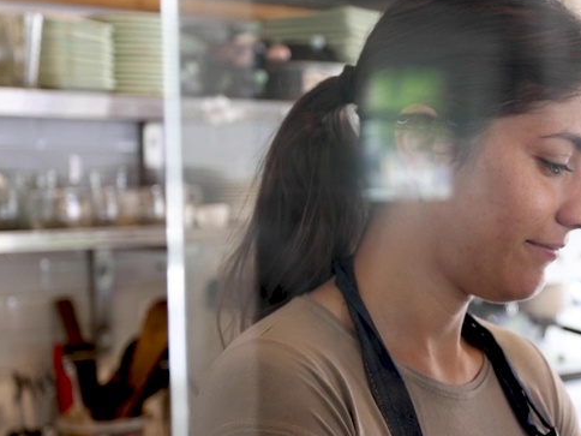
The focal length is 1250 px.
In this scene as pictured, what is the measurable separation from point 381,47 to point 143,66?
2226 mm

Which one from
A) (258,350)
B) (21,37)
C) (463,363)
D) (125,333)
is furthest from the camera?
(125,333)

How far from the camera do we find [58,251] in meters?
3.17

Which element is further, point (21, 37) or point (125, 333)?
point (125, 333)

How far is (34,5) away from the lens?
3140 millimetres

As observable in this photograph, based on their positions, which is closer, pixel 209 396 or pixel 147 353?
pixel 209 396

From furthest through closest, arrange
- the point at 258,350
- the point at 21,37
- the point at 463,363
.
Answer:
the point at 21,37 → the point at 463,363 → the point at 258,350

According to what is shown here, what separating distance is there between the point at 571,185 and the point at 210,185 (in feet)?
0.63

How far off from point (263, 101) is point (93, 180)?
2.20 m

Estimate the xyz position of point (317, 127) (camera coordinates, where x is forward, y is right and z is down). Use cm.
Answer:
(65, 1, -5)

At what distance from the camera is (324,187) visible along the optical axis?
25.6 inches

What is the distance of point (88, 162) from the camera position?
3163 mm

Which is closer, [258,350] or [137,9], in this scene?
[258,350]

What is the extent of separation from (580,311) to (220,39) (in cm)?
28

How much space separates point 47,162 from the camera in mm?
3102

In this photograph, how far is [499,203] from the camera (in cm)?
60

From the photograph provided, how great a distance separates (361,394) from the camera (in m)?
0.70

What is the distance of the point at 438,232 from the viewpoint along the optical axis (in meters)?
0.64

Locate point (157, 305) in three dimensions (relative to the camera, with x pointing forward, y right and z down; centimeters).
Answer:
(304, -31, 21)

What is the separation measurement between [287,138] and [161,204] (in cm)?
232

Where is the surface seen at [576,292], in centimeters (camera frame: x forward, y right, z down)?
(75, 17, 5)

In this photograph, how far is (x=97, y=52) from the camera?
9.16 ft

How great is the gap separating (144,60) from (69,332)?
69 cm
